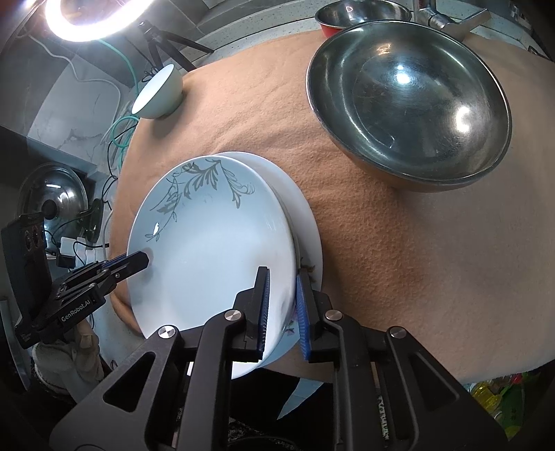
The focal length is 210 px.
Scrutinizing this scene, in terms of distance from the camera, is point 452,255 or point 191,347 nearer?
point 191,347

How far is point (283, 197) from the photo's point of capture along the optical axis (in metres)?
0.145

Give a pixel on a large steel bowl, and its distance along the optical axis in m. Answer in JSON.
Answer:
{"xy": [409, 103], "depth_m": 0.109}

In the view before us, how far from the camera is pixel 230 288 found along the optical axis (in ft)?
0.553

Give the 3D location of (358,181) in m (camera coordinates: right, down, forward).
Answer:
(0.061, -0.031, 0.155)

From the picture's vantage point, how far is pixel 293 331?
0.121m

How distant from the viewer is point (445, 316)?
0.110 metres

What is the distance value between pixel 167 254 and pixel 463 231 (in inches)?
10.44

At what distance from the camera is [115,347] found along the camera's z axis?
31.6cm

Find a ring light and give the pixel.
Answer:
(90, 13)

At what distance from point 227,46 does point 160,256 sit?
0.451 m

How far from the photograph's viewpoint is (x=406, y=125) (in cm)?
11.1

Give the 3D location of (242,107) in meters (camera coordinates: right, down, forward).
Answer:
(-0.043, -0.133, 0.223)

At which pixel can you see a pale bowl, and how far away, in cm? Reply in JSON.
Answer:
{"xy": [160, 93], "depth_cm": 23.9}

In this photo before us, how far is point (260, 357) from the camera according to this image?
6.8 cm

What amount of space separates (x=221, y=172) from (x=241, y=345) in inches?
5.14

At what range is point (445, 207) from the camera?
4.88 inches

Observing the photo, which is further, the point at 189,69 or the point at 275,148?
the point at 189,69

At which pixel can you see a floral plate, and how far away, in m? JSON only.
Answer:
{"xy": [308, 228], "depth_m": 0.136}

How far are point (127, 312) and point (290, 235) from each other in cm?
32.4
